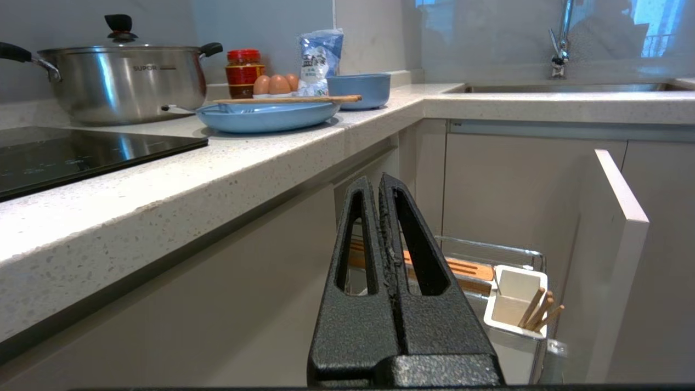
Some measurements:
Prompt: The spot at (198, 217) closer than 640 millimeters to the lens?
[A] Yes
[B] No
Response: [A]

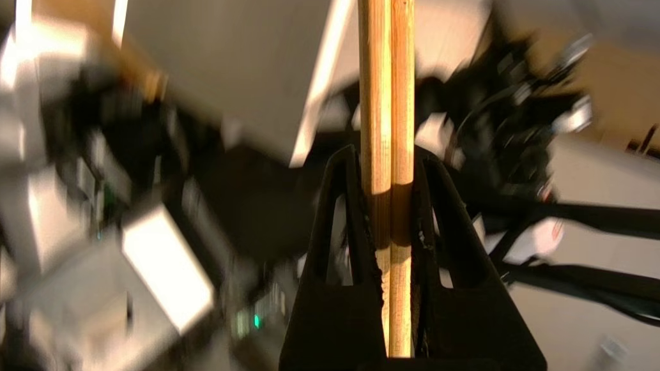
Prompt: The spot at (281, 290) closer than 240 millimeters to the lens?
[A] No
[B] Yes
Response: [A]

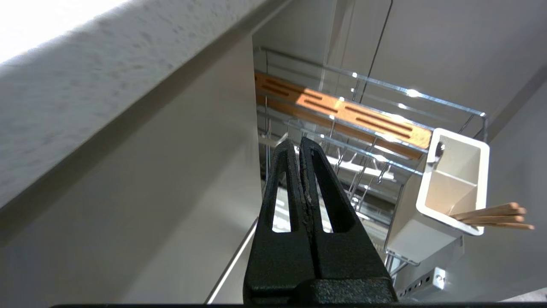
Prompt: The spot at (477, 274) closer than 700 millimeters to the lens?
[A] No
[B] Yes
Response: [B]

